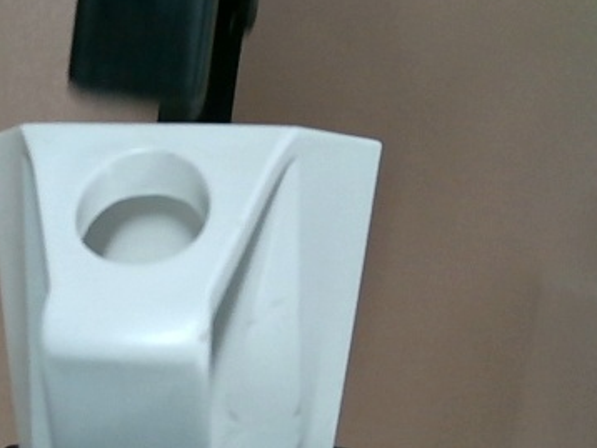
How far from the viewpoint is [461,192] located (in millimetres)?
568

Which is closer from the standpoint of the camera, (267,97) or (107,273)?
(107,273)

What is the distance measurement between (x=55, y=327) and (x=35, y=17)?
45.0 cm

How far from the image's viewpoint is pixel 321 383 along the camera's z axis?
14.0cm

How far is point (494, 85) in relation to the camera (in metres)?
0.586

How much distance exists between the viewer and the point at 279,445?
137 millimetres

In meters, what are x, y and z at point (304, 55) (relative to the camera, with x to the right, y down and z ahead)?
(0.003, -0.137, 0.539)

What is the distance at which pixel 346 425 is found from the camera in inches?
20.52

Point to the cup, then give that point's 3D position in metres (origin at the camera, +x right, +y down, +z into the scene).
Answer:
[187,382], at (-0.018, 0.026, 0.102)

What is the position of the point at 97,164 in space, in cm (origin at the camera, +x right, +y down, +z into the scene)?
(-3.7, -1.1, 11.7)

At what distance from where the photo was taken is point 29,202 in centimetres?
11.6

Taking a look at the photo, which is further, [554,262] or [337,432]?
[554,262]

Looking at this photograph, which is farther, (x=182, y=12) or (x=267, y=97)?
(x=267, y=97)

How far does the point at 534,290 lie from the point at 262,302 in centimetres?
50.0

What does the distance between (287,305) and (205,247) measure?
0.026 meters

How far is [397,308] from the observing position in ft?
1.779

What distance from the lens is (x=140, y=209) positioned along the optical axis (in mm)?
122

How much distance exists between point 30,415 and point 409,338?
45.0cm
